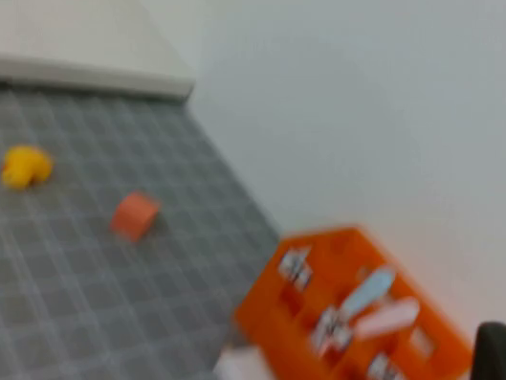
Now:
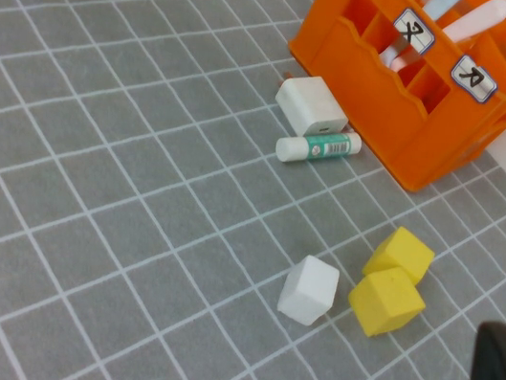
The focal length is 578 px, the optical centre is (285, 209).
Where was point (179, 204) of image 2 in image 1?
out of view
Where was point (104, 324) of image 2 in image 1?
out of view
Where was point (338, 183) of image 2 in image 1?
out of view
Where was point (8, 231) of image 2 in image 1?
out of view
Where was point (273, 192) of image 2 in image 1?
out of view
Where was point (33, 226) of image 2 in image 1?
out of view
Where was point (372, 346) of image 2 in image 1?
out of view
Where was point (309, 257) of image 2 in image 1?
out of view
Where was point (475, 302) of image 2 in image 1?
out of view
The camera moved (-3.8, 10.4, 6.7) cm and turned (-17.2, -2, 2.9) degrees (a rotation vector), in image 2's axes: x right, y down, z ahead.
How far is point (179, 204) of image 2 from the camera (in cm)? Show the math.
Same point in image 1: out of view, so can't triangulate
Depth by eye ≈ 41.9 cm
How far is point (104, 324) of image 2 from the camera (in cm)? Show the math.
Same point in image 1: out of view, so can't triangulate
Depth by eye ≈ 35.0 cm
